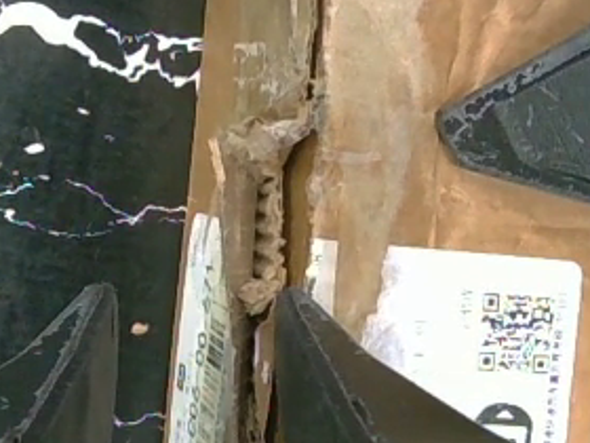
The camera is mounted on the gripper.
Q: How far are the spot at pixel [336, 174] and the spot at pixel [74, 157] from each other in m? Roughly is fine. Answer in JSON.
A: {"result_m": 0.08}
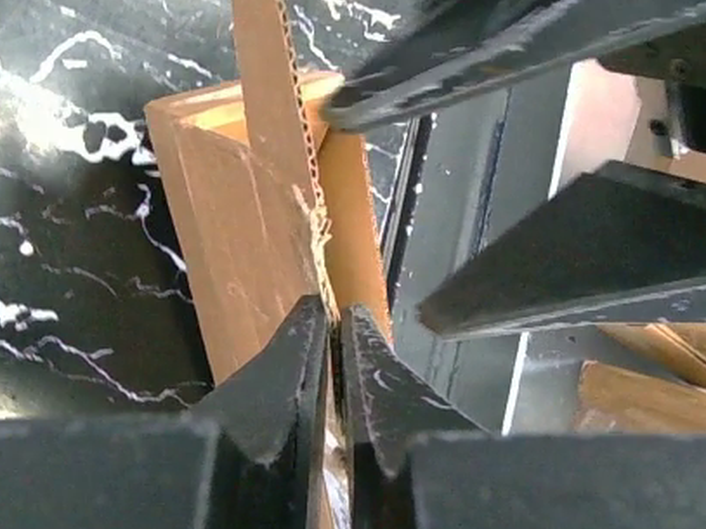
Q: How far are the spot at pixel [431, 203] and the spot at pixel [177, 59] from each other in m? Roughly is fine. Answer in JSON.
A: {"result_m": 0.19}
